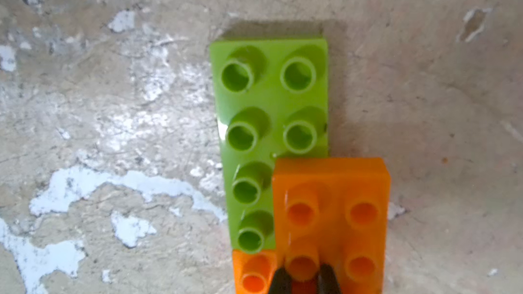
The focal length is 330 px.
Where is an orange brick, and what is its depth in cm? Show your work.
Location: (331, 193)
Opposite edges: (277, 259), (383, 260)
Apparent size = √((383 - 277)² + (260 - 259)²) = 106 px
Real size ≈ 2.9 cm
Depth = focal length · real size / apparent size = 330 · 2.9 / 106 = 9.0 cm
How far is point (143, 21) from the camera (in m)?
0.095
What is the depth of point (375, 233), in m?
0.088
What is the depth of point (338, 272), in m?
0.091
